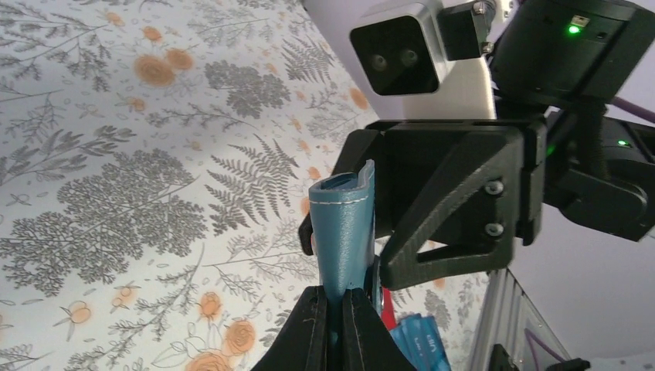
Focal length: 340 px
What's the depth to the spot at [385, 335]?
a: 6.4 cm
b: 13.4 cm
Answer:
a
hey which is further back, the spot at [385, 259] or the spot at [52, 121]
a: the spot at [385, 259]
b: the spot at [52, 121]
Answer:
b
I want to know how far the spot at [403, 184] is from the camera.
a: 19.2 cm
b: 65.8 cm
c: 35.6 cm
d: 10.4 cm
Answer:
a
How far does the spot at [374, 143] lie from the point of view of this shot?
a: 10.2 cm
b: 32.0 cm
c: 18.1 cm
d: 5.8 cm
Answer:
c
